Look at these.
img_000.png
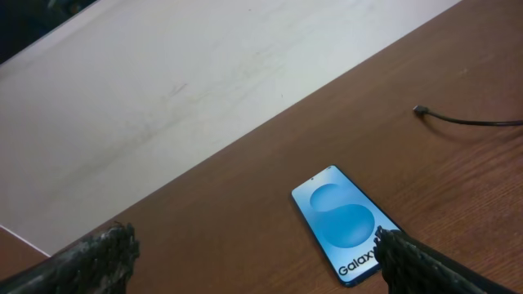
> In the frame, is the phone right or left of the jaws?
Right
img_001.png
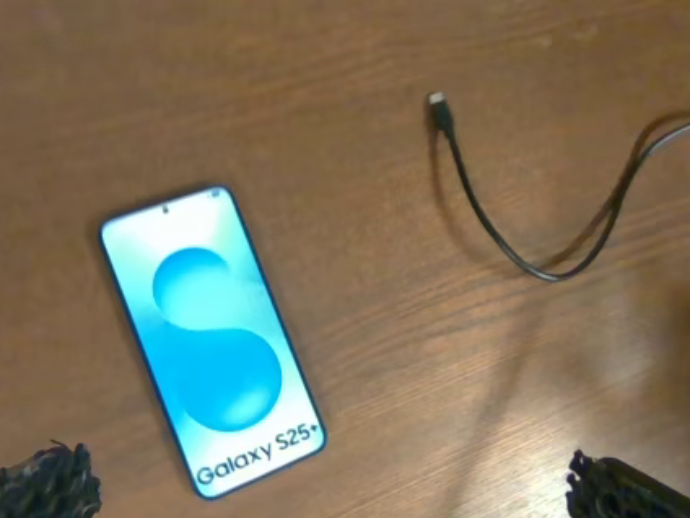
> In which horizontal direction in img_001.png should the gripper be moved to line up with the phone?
Left
